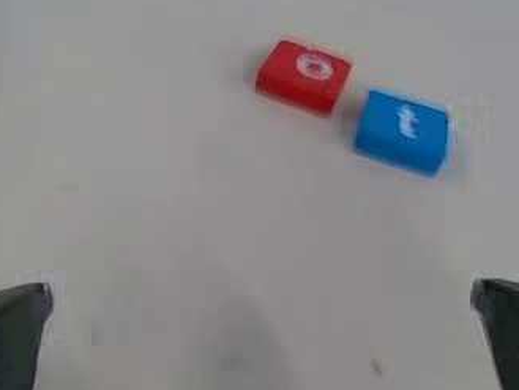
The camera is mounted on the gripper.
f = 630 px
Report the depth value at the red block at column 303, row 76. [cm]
25.3 centimetres
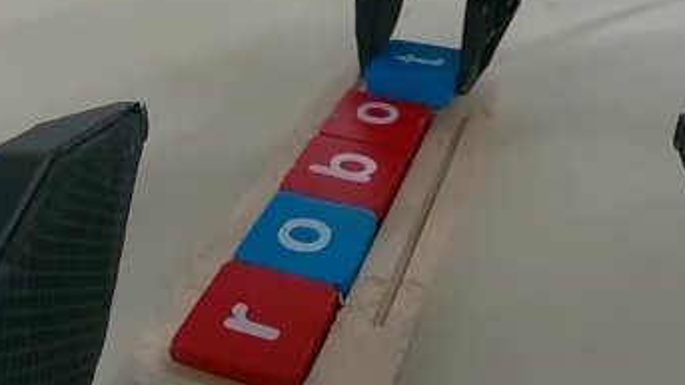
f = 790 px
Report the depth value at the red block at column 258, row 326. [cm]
18.3 centimetres
